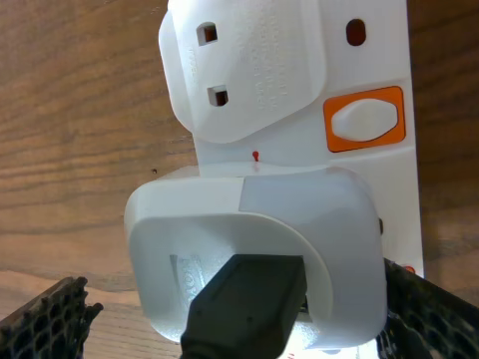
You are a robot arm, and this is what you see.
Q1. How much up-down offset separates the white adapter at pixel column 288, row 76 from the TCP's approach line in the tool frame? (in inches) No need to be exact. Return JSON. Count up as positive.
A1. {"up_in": 2}

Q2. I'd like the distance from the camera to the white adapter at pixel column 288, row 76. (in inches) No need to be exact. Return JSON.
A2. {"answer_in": 4}

